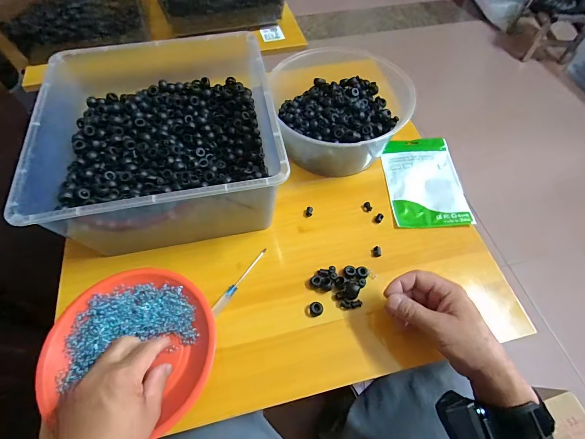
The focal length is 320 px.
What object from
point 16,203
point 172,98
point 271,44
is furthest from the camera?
point 271,44

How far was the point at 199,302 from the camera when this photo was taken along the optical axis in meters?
0.409

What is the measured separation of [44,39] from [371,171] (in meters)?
0.672

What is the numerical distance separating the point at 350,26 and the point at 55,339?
1718 millimetres

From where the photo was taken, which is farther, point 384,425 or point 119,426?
point 384,425

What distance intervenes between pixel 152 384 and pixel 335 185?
35.9cm

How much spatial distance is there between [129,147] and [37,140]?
0.110m

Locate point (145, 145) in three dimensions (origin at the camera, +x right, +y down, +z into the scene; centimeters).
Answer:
(-21.7, -11.0, 47.9)

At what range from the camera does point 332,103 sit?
1.726 feet

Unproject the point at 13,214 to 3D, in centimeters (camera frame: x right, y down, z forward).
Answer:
(-28.8, -0.6, 33.5)

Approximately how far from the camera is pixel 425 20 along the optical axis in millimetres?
1536

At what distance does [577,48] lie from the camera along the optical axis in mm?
1230

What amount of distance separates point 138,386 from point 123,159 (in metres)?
0.304

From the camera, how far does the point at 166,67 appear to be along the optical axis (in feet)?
1.711

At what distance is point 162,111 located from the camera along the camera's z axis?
503 mm

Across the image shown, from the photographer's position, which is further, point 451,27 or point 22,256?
point 451,27

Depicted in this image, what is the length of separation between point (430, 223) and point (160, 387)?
415 mm

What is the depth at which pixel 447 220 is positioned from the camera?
491 mm

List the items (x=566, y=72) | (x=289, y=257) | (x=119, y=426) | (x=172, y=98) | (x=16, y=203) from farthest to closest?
(x=566, y=72), (x=172, y=98), (x=289, y=257), (x=16, y=203), (x=119, y=426)

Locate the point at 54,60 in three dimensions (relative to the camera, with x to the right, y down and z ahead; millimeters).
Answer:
(-333, -223, 455)

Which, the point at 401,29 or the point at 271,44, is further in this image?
the point at 401,29

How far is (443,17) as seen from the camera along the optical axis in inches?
60.20

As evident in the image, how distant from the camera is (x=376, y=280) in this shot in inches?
17.62
